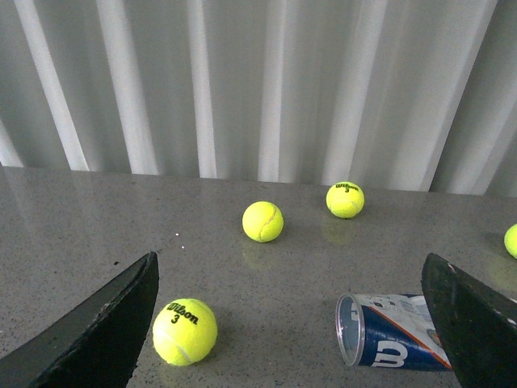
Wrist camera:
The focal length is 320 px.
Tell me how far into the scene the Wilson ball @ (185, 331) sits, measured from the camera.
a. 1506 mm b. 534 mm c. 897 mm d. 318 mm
d
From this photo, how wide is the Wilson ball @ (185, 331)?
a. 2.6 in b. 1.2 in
a
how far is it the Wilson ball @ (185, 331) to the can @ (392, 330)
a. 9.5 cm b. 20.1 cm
b
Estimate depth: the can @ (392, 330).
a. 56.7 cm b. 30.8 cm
b
